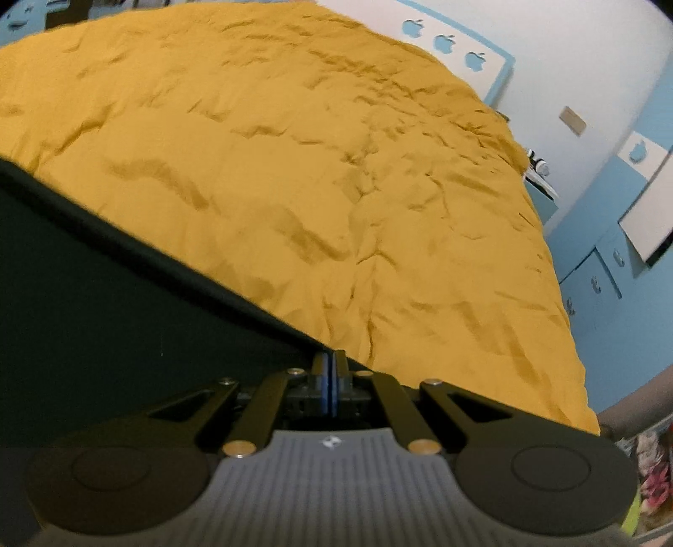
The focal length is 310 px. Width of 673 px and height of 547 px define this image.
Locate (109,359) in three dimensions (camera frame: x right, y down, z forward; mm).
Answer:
(-114, 39, 125)

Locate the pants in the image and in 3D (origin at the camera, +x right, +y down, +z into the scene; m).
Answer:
(105, 294), at (-0.131, 0.007, 0.144)

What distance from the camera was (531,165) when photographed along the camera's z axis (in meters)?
1.298

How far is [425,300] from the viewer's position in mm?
247

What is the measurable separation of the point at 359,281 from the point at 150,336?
0.491 ft

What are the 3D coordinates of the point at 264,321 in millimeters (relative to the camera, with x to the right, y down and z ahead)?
(-39, 22, 172)

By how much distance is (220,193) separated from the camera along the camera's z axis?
229mm

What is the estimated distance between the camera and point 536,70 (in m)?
1.136

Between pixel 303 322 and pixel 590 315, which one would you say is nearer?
pixel 303 322

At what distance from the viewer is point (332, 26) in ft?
3.061

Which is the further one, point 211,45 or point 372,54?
point 372,54

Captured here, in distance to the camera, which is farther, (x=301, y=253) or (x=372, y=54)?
(x=372, y=54)

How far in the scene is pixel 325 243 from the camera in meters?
0.235

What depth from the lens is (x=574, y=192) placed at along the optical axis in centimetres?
149.5

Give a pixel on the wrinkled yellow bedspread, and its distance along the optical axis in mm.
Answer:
[336, 168], 330 mm

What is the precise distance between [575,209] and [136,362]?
221.6 centimetres

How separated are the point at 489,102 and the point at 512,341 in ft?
5.243

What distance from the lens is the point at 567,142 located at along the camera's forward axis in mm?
1328

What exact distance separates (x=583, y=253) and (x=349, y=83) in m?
1.569
